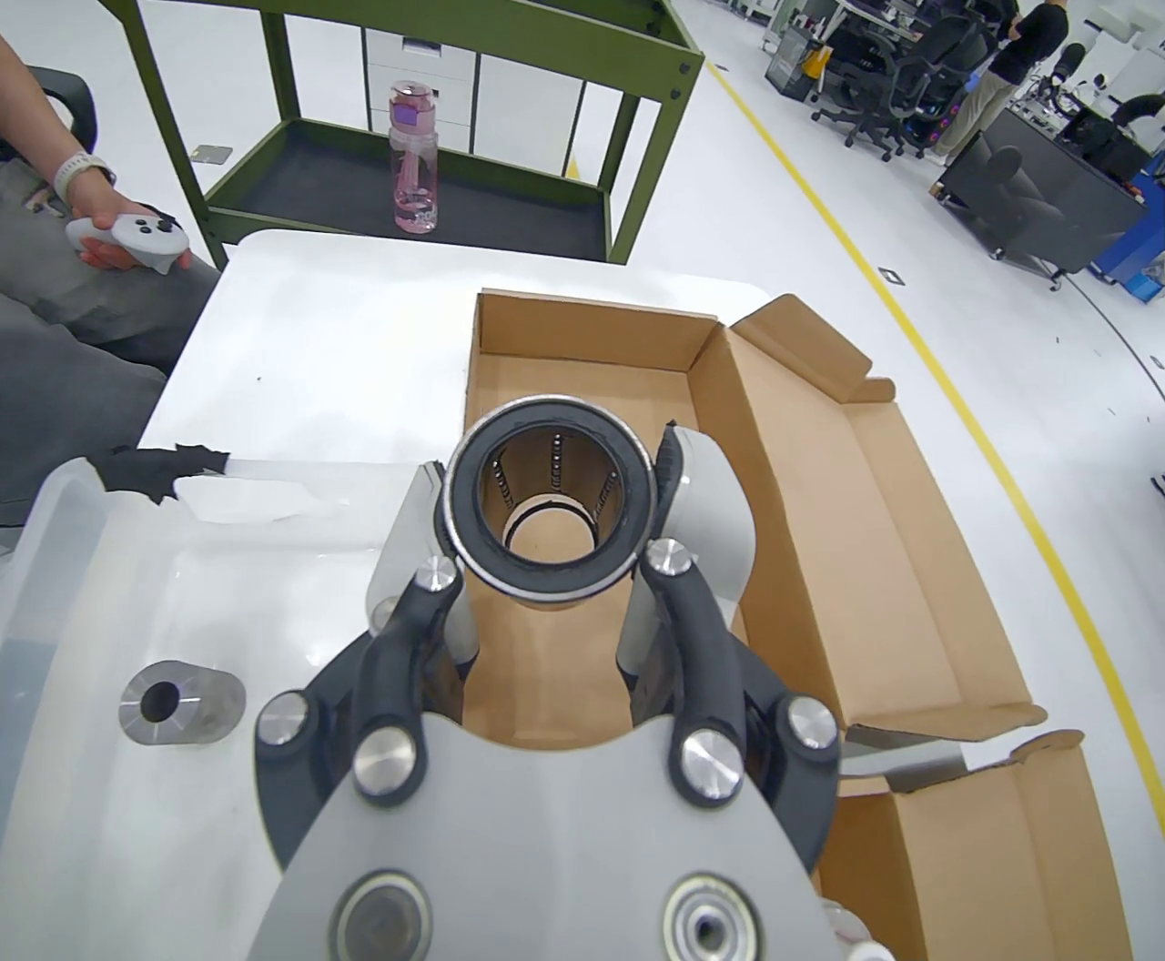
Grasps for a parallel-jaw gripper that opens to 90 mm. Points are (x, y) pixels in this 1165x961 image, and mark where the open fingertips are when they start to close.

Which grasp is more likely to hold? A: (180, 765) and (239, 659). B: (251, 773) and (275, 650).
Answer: A

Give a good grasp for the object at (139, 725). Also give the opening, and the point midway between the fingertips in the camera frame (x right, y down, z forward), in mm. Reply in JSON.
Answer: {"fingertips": [[172, 767], [210, 645]], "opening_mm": 61, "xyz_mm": [-201, 128, 218]}

